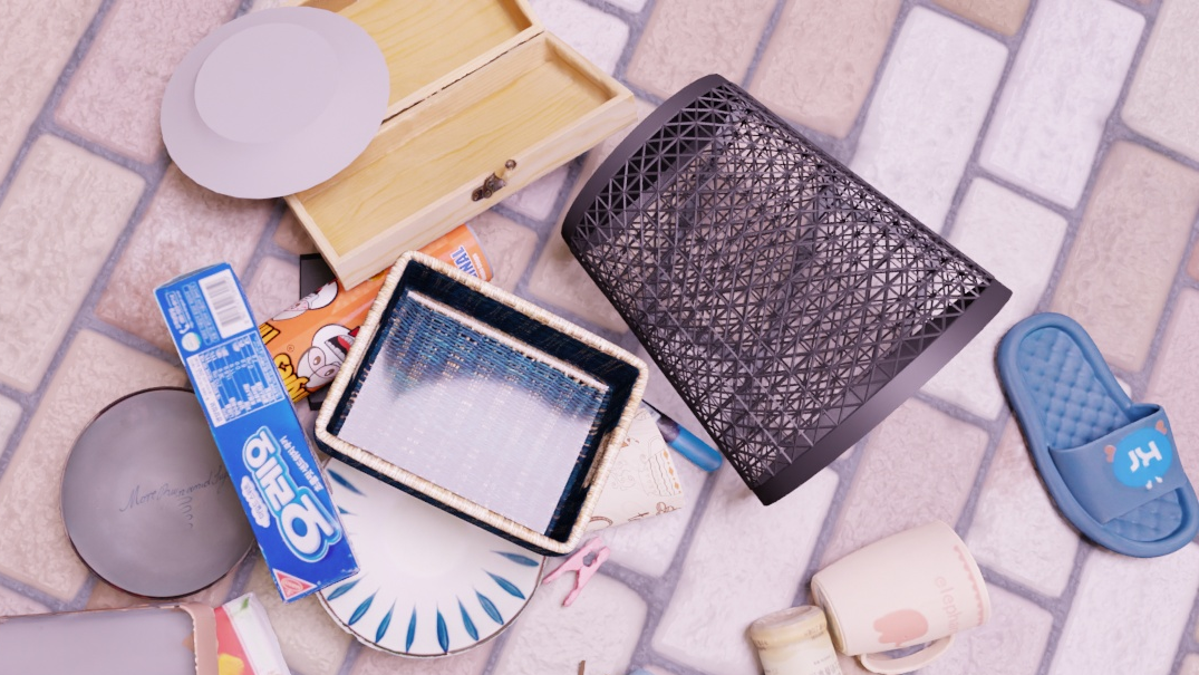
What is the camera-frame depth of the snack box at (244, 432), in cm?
68.8
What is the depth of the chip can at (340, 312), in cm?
76.2
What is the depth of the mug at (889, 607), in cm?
77.0
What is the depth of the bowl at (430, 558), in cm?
75.3
